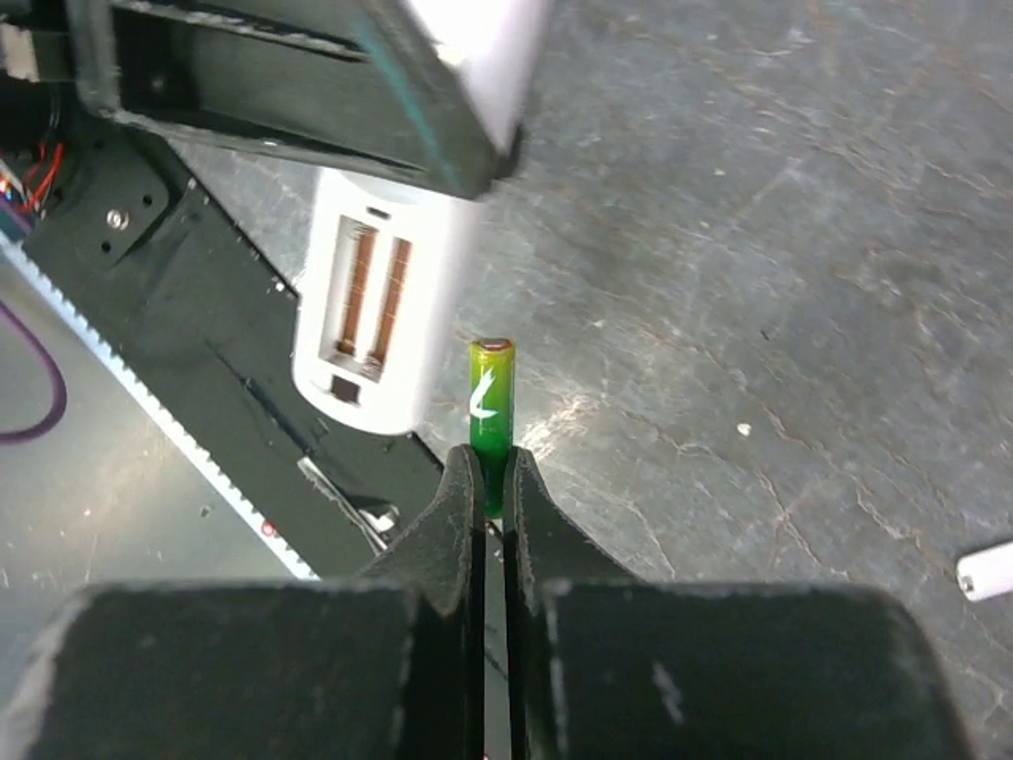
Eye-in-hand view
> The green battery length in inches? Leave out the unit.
1.6
